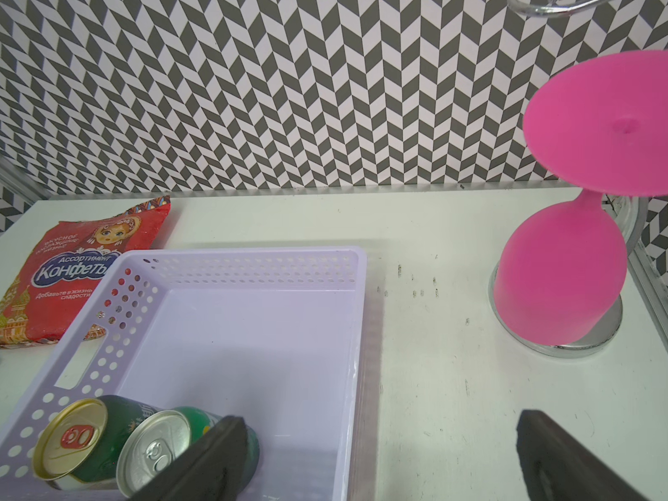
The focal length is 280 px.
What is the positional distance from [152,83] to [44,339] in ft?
1.201

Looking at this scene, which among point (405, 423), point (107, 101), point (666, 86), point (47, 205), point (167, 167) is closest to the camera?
point (666, 86)

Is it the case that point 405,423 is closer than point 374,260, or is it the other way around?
point 405,423

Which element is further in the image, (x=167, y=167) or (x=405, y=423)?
(x=167, y=167)

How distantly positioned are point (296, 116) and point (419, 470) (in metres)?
0.469

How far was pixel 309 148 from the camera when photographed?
0.497 m

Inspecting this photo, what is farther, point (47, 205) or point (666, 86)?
point (47, 205)

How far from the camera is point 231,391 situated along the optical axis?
13.76 inches

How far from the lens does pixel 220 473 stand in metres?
0.081

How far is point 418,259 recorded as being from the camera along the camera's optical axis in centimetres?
41.1

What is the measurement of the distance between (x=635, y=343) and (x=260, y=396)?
44.6cm

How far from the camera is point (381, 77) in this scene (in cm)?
40.1

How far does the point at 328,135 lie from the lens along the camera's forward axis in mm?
475

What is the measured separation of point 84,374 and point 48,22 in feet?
1.420

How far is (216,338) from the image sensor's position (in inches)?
15.61

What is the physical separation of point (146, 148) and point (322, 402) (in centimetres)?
52.0

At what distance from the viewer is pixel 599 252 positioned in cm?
15.1

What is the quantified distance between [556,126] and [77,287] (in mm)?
561

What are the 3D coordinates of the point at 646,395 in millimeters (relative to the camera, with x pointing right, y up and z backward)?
(334, -144, -261)

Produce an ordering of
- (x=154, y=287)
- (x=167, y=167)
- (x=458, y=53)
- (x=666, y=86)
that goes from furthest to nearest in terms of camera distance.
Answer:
1. (x=167, y=167)
2. (x=154, y=287)
3. (x=458, y=53)
4. (x=666, y=86)

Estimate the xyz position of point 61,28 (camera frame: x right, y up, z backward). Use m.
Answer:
(-0.361, 0.276, -0.433)

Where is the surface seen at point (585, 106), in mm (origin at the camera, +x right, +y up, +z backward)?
(109, 58, -113)

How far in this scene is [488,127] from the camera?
423mm
